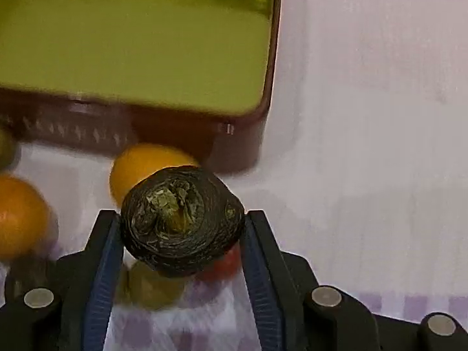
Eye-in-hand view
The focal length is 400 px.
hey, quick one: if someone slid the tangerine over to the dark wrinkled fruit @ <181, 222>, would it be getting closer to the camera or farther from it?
Closer
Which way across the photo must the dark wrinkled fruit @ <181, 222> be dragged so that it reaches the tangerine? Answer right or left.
Left
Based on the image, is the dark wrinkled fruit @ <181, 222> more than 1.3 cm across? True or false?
True
